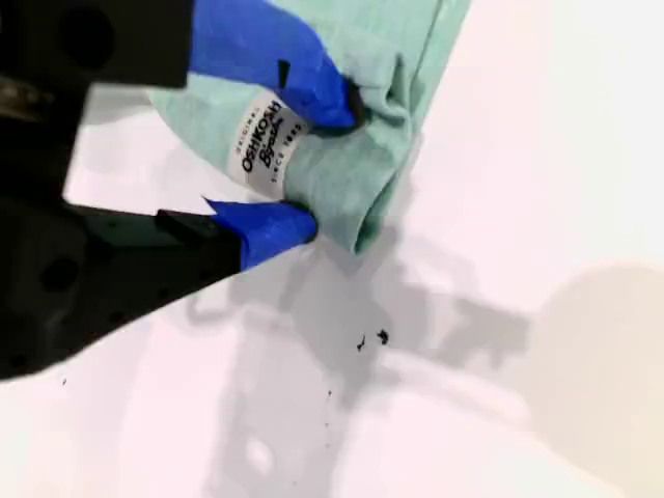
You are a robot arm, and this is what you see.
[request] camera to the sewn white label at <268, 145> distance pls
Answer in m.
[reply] Around 0.137m.
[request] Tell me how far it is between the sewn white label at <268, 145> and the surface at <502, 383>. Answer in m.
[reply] They're about 0.098m apart.
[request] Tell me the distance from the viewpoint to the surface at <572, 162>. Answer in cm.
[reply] Around 10.1cm.
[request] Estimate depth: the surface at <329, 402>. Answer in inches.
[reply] Estimated at 5.5in.
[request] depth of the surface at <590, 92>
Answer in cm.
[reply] Roughly 9.9cm.
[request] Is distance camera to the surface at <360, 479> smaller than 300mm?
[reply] yes
